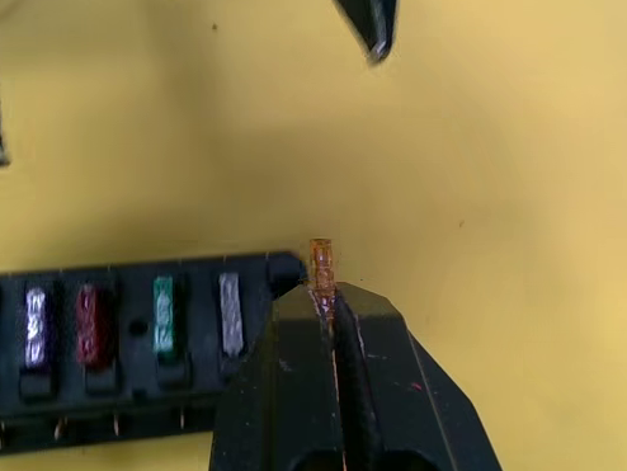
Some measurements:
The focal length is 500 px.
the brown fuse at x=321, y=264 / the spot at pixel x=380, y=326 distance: 34 millimetres.
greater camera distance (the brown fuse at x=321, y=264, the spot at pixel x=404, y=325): The brown fuse at x=321, y=264.
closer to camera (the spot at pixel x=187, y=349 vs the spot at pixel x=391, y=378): The spot at pixel x=391, y=378.
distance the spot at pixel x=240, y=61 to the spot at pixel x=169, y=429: 131 millimetres.
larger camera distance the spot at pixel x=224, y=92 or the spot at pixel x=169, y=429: The spot at pixel x=224, y=92.
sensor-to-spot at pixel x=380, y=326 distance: 76 millimetres.
